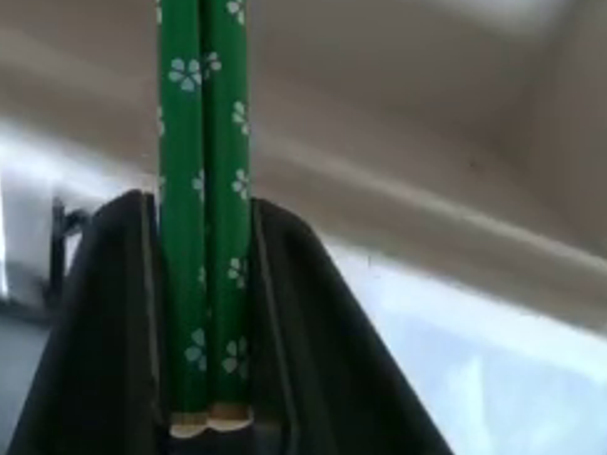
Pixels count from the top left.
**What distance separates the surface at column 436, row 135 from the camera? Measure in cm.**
47.0 cm

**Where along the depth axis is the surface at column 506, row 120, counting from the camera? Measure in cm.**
48.2 cm

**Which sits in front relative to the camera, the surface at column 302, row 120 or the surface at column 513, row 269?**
the surface at column 513, row 269

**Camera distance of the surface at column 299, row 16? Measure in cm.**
44.9 cm

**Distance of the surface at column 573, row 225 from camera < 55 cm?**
yep

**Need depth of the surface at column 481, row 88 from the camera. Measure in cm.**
48.1 cm

